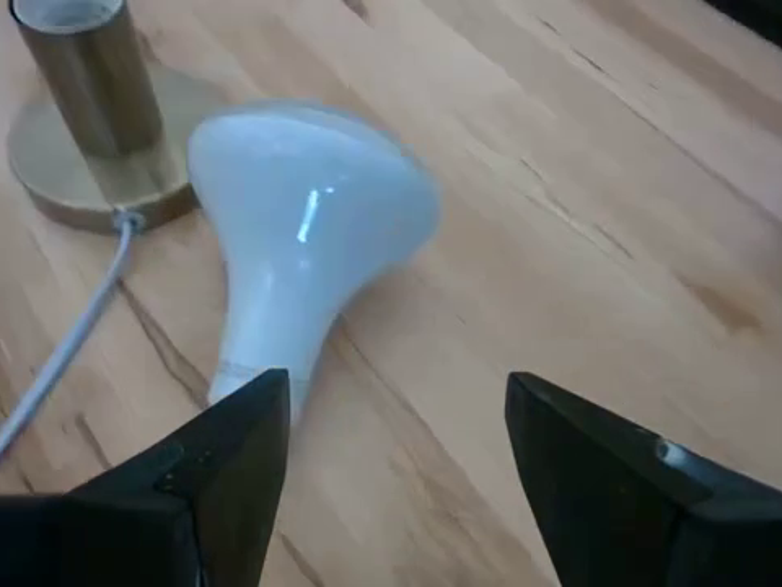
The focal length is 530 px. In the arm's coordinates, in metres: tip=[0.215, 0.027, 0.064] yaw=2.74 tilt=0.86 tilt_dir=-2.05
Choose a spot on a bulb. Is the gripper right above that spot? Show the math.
Bulb: at (313, 189)
Where the gripper would land: (367, 446)
Gap right in the picture ≈ -0.021 m
Gap up in the picture ≈ 0.059 m
Picture right, in the arm's axes = (cos(yaw), sin(yaw)) = (cos(2.74), sin(2.74)) = (-0.920, 0.391)
Picture up, in the arm's axes = (-sin(yaw), cos(yaw)) = (-0.391, -0.920)
Move = gap right * picture right + gap up * picture up = -0.021 * (-0.920, 0.391) + 0.059 * (-0.391, -0.920) = (-0.004, -0.062) m
New position = tip + move = (0.215, 0.027) + (-0.004, -0.062) = (0.211, -0.035) m
Distance to move = sqrt((-0.004)^2 + (-0.062)^2) = 0.062 m
Lined up (within 0.02 m)? 0.062 >= 0.02, so no
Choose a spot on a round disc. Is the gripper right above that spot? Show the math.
Round disc: at (79, 185)
Where the gripper would land: (367, 446)
Gap right in the picture ≈ -0.112 m
Gap up in the picture ≈ 0.100 m
Picture right, in the arm's axes = (cos(yaw), sin(yaw)) = (cos(2.74), sin(2.74)) = (-0.920, 0.391)
Picture up, in the arm's axes = (-sin(yaw), cos(yaw)) = (-0.391, -0.920)
Move = gap right * picture right + gap up * picture up = -0.112 * (-0.920, 0.391) + 0.100 * (-0.391, -0.920) = (0.064, -0.136) m
New position = tip + move = (0.215, 0.027) + (0.064, -0.136) = (0.279, -0.109) m
Distance to move = sqrt(0.064^2 + (-0.136)^2) = 0.150 m
Lined up (within 0.02 m)? 0.150 >= 0.02, so no
